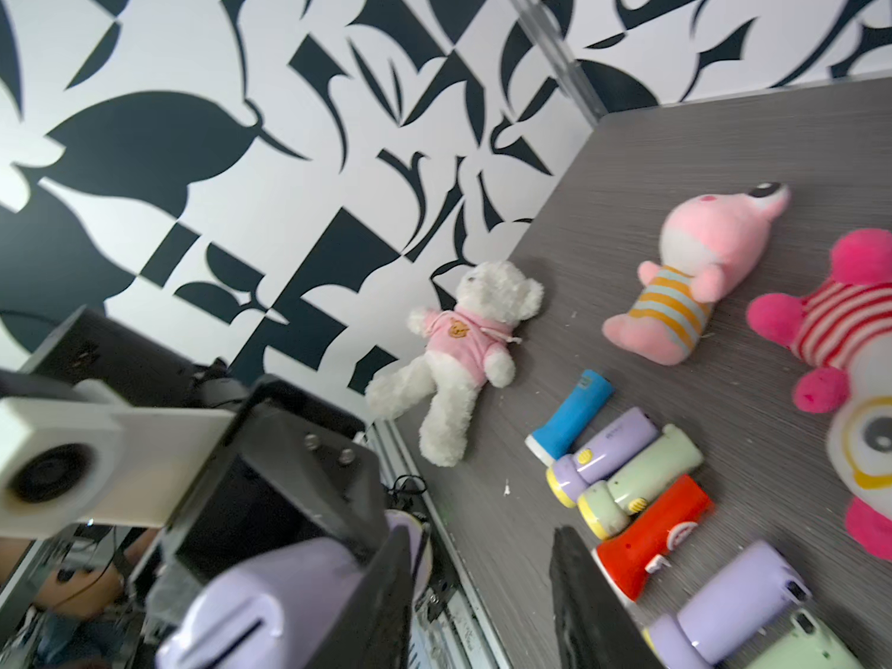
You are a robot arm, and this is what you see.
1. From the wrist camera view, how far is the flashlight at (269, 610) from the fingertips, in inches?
Approx. 2.5 inches
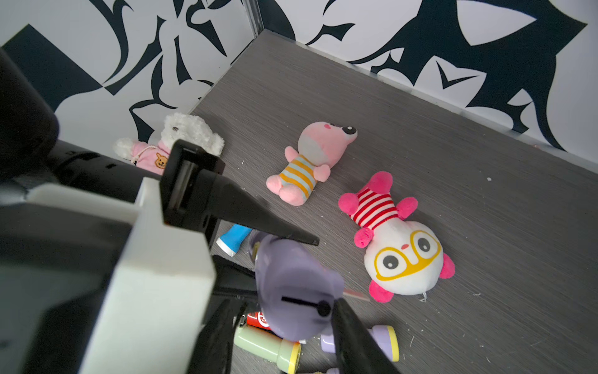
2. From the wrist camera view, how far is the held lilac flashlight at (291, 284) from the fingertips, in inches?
Approx. 0.4 inches
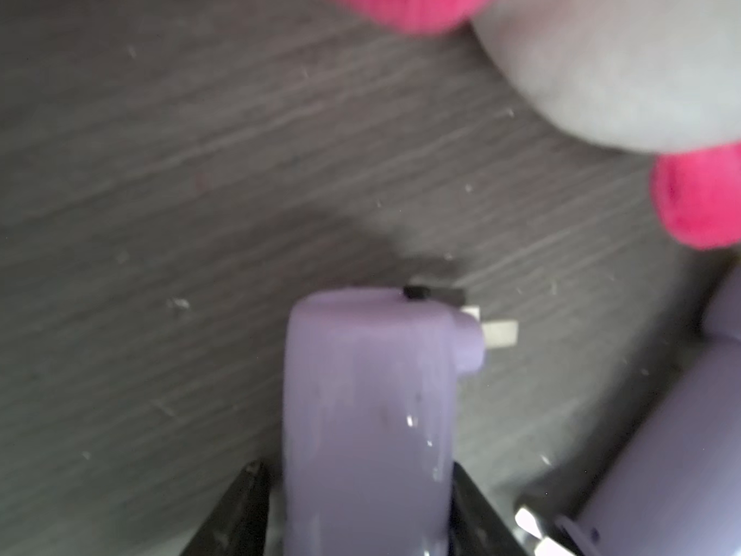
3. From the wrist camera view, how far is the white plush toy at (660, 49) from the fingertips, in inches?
Approx. 3.9 inches
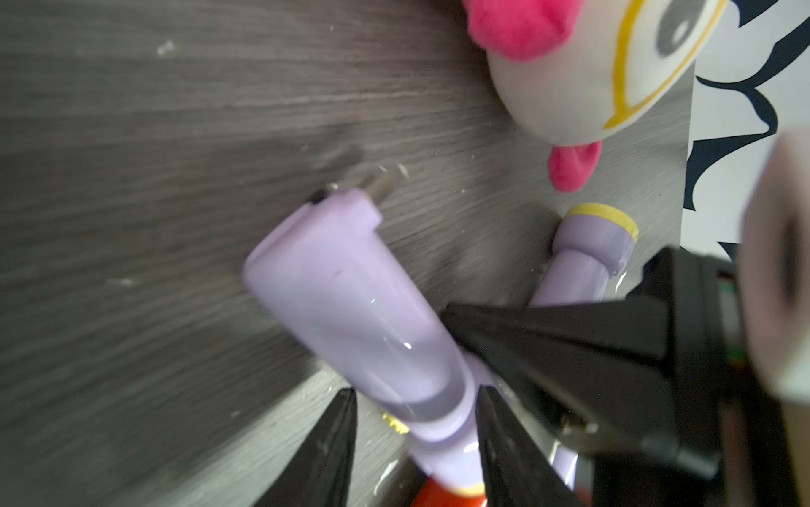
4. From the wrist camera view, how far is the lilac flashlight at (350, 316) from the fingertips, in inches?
Approx. 1.7 inches
